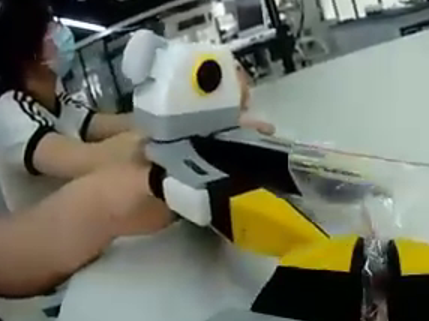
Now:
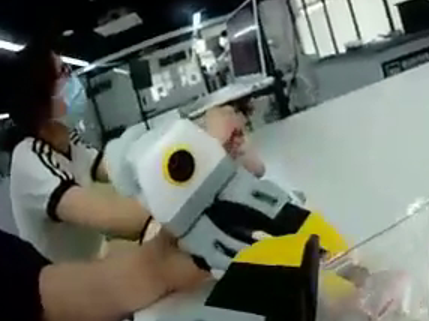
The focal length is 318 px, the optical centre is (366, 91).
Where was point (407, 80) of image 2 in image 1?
[424, 39]
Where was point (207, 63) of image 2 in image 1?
[227, 27]
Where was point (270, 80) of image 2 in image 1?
[272, 32]
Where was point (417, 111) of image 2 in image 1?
out of view
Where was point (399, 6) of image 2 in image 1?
out of view
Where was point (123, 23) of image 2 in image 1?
out of view
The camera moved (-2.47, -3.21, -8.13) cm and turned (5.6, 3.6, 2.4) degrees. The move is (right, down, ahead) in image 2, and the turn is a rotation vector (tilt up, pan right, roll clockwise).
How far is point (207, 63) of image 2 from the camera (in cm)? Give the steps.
Match in image 1: (227, 27)
Lens distortion: too large to triangulate
Estimated depth ≈ 511.3 cm
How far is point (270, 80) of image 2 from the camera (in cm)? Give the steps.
Match in image 1: (272, 32)
Lens distortion: small
Corrected for the turn = (272, 32) rotated by (-5.6, -3.6, -2.4) degrees = (249, 67)
Shift in x = 249 - 270 = -21 px
Pixels from centre = 249 - 366 = -117 px
Depth = (focal length · move right - pixels from centre · move ahead) / shift = (318 · (-2.47) - (-117) · (-8.13)) / (-21) = (-785.46 - 951.21) / (-21) = -1736.67 / (-21) = 82.7 cm
